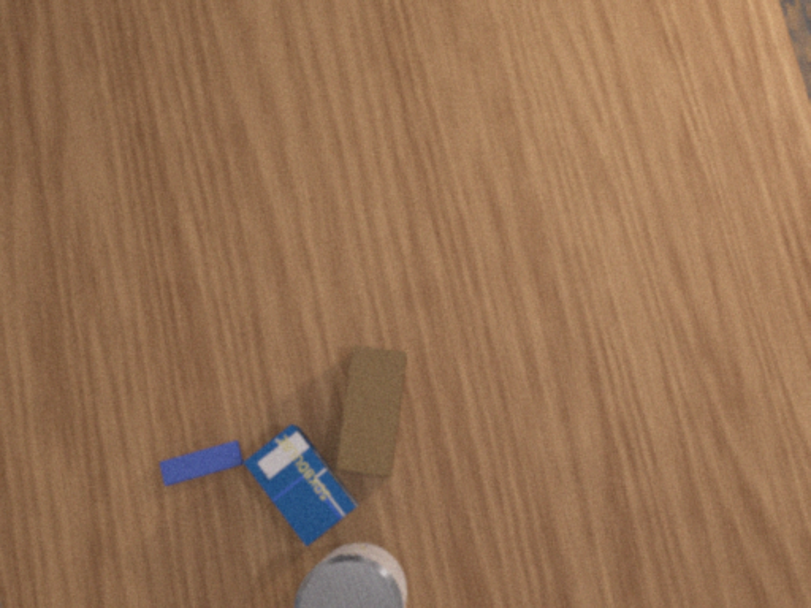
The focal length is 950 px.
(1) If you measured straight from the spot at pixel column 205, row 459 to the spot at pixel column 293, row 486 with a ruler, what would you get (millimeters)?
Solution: 86
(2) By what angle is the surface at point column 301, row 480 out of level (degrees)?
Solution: 0
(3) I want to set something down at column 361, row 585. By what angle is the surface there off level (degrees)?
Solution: 0
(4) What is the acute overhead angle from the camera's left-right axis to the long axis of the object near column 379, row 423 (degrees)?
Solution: 83
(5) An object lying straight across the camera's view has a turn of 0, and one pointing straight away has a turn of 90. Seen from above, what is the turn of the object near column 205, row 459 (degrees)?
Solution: 16
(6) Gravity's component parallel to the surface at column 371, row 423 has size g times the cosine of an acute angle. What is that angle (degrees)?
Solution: 90
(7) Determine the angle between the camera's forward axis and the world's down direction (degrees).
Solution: 10
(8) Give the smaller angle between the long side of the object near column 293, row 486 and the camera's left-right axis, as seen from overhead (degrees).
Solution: 52
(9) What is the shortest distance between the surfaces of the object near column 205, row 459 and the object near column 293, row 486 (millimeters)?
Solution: 7
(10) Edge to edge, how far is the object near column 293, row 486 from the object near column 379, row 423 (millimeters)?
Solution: 4
